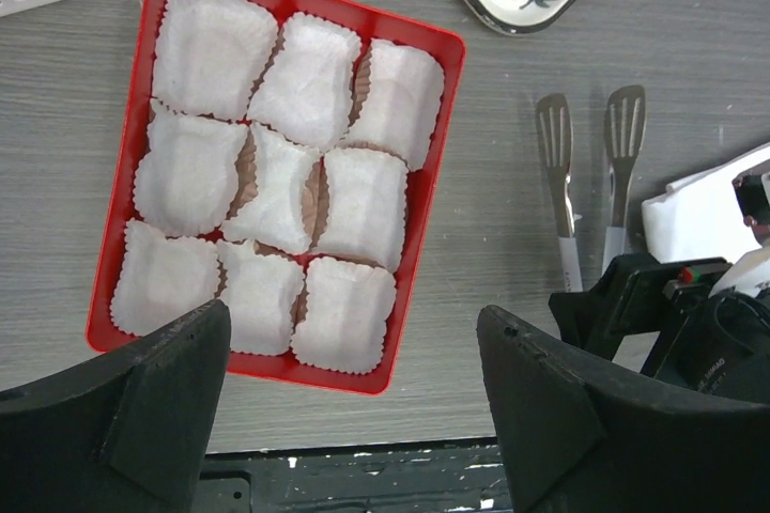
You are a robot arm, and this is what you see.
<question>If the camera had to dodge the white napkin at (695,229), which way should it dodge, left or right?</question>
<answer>Left</answer>
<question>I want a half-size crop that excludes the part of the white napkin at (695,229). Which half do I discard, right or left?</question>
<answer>Right</answer>
